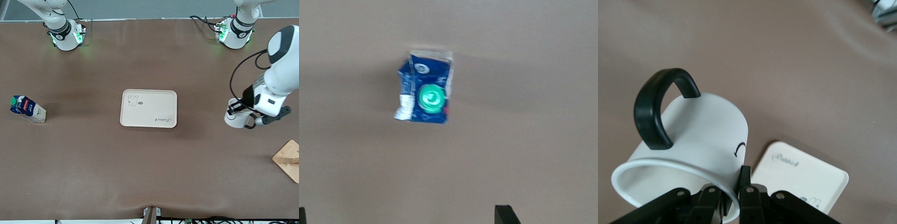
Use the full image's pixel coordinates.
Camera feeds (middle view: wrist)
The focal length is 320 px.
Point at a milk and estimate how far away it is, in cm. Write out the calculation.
Pixel: (427, 97)
Endpoints: (401, 84), (450, 87)
Size in pixels = √((450 − 401)² + (87 − 84)²) = 49 px
Physical size ≈ 6.4 cm
Depth = focal length × physical size ÷ size in pixels = 320 × 6.4 ÷ 49 = 41.8 cm
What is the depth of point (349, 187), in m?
0.660
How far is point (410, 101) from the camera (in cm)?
39.8
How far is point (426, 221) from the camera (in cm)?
66.4
